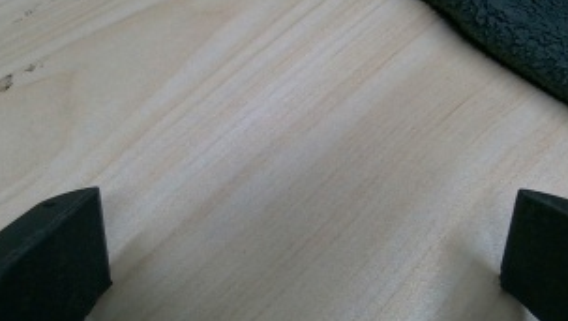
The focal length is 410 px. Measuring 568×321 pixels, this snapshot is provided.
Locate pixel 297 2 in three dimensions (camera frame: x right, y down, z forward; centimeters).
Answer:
(0.4, -5.4, 14.2)

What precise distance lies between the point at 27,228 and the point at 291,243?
58 millimetres

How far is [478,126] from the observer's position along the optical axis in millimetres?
120

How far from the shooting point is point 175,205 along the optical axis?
0.345 ft

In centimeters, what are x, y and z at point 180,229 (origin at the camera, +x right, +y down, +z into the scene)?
(-2.6, 1.8, 10.2)

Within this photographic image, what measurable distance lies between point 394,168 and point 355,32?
0.05 metres

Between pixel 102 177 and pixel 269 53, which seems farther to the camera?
pixel 269 53

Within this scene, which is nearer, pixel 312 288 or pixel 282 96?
pixel 312 288

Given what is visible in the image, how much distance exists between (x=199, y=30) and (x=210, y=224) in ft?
0.22

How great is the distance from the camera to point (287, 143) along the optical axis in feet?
0.38

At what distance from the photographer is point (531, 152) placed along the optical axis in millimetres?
117

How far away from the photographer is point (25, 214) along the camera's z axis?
0.234ft

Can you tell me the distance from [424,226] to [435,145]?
2.5 centimetres

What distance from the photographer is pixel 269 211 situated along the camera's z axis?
10.5 centimetres

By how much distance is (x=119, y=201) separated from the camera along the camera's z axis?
0.10 meters

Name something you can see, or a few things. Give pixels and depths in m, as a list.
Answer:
- dark cloth (553,34): 0.129 m

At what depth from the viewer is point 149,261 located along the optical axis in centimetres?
9.8
